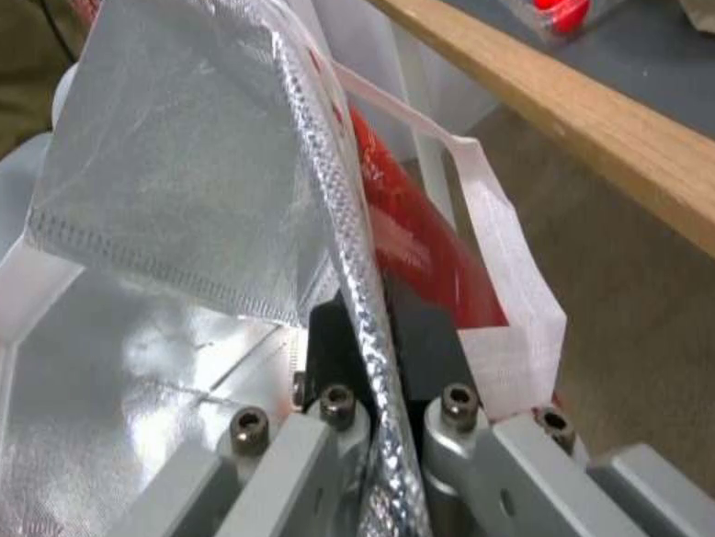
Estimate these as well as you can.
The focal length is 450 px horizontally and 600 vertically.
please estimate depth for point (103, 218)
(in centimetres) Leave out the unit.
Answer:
20.2
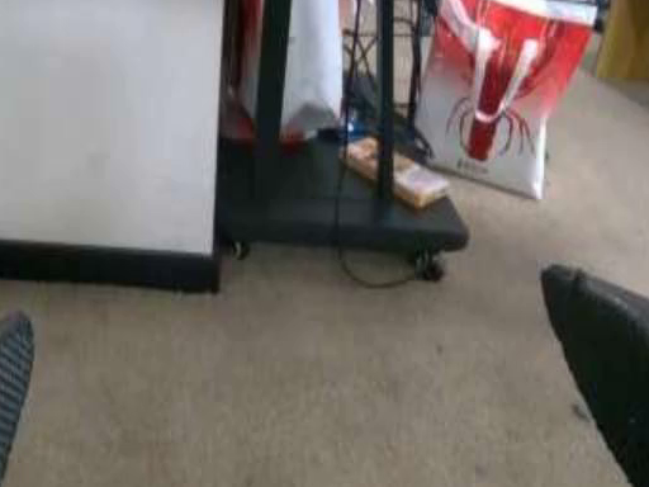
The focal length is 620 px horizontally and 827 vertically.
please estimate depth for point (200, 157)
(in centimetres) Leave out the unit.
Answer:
84.8
